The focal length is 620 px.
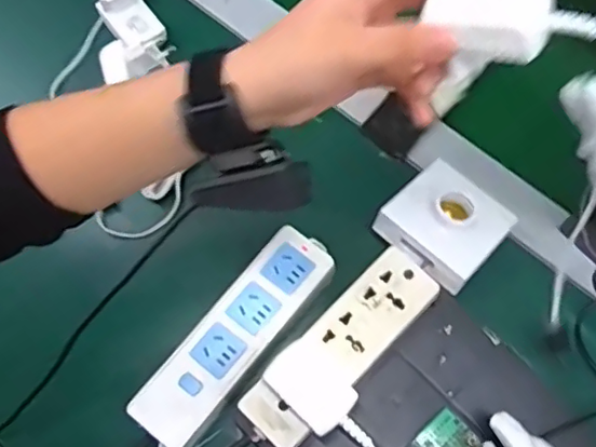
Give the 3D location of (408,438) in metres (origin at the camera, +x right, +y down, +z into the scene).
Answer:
(0.085, 0.165, 0.459)

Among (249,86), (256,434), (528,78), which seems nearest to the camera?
(249,86)

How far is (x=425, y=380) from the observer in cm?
47.5

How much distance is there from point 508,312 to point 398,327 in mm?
98

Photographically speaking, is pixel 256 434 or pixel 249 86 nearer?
pixel 249 86

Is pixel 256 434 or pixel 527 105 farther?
pixel 527 105

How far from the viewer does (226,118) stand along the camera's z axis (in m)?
0.348

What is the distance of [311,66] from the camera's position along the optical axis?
0.320 meters

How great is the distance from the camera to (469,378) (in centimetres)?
46.8

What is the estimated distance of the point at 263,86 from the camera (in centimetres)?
33.4

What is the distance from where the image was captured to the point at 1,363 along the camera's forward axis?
507 mm

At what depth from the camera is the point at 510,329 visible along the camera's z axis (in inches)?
18.78

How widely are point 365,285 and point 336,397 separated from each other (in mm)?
93

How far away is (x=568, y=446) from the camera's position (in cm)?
44.2

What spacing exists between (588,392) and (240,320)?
0.279m

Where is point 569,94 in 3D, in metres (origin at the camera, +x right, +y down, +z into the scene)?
(0.148, -0.070, 0.327)

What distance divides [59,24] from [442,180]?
693 millimetres

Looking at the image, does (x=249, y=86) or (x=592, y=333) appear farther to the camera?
(x=592, y=333)

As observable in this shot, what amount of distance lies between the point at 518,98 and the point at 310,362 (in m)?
0.344

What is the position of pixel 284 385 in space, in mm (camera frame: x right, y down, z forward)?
(-8, 111, 418)

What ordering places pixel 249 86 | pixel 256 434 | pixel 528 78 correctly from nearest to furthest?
1. pixel 249 86
2. pixel 256 434
3. pixel 528 78

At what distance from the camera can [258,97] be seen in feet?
1.110

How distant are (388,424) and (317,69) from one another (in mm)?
281
